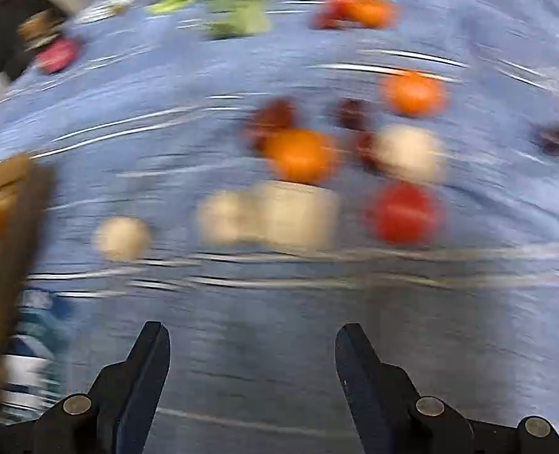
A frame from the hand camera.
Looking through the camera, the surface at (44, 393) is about 18.5 centimetres away.
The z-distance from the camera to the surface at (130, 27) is 43.3 centimetres.
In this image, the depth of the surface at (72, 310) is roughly 21.4 centimetres.
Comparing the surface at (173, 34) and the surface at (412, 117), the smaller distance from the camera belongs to the surface at (412, 117).
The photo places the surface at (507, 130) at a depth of 19.5 centimetres.
